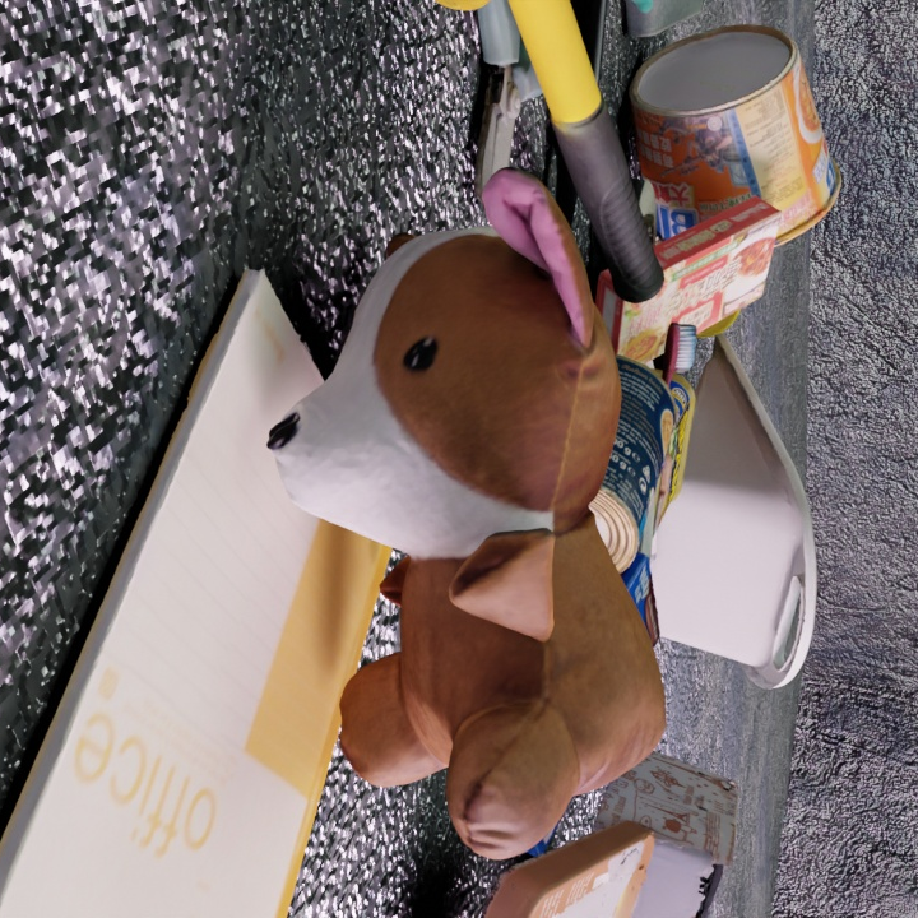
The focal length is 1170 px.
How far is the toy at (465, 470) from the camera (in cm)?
38.0
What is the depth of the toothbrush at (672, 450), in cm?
70.6
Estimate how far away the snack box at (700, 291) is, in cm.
77.6
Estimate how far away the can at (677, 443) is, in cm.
76.6
